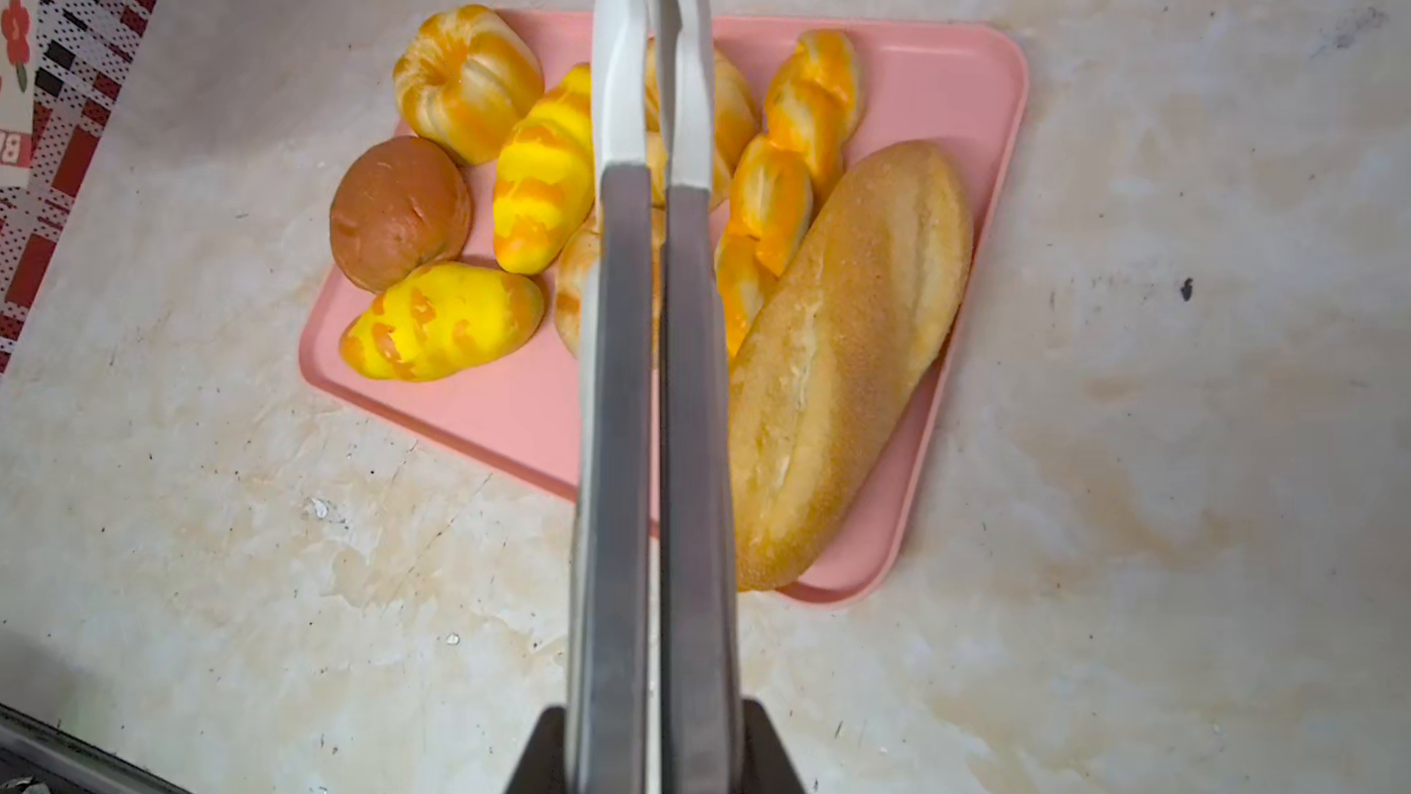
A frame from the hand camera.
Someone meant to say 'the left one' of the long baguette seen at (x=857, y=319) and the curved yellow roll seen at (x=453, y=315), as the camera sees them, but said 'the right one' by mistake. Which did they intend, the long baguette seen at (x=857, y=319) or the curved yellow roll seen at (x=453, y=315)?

The curved yellow roll

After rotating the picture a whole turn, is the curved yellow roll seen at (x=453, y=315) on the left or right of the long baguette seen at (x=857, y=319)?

Left

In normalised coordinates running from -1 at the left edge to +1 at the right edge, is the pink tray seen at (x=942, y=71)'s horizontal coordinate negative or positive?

Positive

